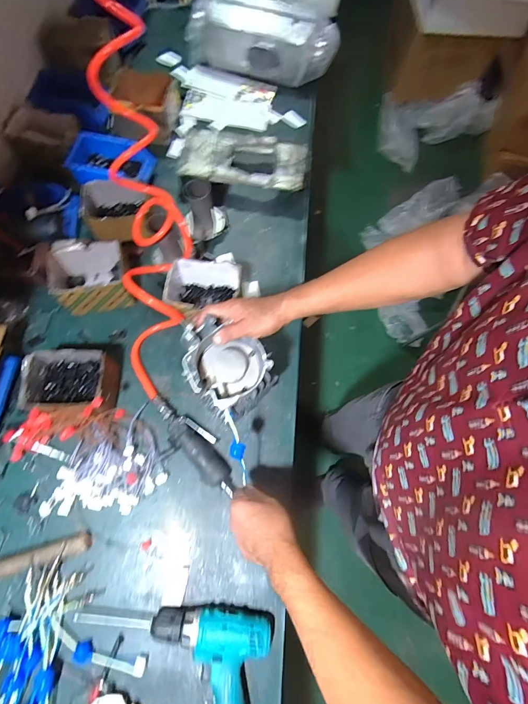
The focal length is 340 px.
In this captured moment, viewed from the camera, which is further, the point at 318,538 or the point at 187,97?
the point at 318,538

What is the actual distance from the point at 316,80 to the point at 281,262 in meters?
0.69

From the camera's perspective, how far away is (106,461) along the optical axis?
63.7 centimetres

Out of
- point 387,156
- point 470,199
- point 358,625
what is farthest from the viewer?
point 387,156

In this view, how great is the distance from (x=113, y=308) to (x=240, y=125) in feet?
2.24

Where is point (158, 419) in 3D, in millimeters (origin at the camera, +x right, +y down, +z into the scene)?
(-210, 133, 685)

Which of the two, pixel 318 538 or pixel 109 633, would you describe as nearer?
pixel 109 633

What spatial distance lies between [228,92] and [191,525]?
114.8 cm

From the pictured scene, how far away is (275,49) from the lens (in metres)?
0.93

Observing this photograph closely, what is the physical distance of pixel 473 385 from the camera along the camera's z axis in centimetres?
26.6

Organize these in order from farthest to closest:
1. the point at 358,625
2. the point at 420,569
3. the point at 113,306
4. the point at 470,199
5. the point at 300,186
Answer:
the point at 470,199, the point at 300,186, the point at 113,306, the point at 358,625, the point at 420,569

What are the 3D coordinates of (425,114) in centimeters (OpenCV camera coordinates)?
(94.5, -139.1, 198.1)

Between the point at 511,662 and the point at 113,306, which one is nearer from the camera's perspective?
the point at 511,662

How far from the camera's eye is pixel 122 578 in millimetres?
598

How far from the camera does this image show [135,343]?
0.71 metres

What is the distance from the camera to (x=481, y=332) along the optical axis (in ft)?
0.90

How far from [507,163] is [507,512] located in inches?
81.52

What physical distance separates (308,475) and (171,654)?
0.86 m

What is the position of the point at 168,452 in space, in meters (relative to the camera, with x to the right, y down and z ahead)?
(-0.185, 0.193, 0.668)

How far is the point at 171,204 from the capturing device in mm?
644

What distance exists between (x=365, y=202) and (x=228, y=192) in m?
1.48

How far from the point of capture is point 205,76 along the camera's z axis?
97.3 centimetres

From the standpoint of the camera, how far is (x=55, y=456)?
64.8cm
